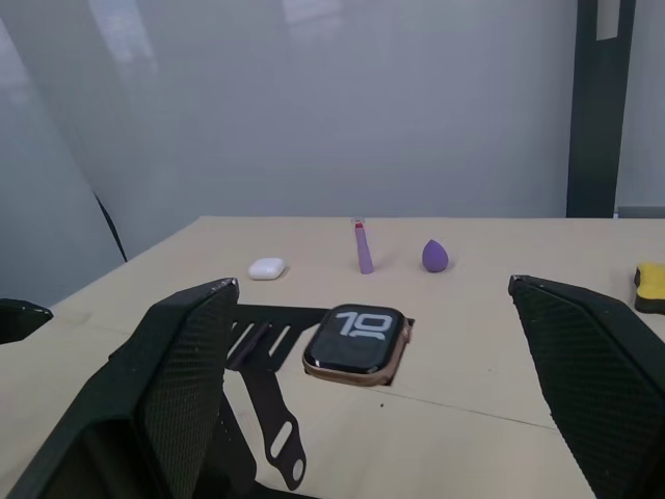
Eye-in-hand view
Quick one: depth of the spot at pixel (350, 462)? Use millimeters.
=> Approximately 314 mm
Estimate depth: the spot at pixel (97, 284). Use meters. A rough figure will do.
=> Approximately 0.73 m
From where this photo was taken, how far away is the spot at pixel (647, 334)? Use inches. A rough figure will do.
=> Approximately 3 in
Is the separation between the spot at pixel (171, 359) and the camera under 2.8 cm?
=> Nope
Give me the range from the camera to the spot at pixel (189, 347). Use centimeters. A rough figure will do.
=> Approximately 7 cm
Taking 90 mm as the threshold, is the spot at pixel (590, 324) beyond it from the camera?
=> Nope
